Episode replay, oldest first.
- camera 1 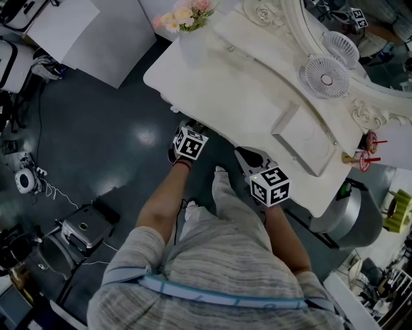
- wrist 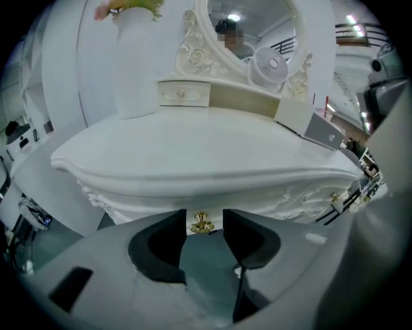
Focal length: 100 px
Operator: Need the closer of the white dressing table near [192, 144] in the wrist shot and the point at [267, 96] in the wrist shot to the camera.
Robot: the white dressing table near [192, 144] in the wrist shot
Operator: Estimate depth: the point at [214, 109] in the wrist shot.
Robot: 271 millimetres
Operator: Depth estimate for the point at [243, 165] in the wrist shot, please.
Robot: 78 millimetres
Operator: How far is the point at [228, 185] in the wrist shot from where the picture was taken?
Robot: 70 millimetres
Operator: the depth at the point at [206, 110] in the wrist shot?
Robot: 247 millimetres
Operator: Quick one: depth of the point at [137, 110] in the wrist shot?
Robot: 163 millimetres
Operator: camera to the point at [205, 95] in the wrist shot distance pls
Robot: 273 millimetres
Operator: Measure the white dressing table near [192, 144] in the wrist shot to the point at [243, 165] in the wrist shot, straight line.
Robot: 53 millimetres
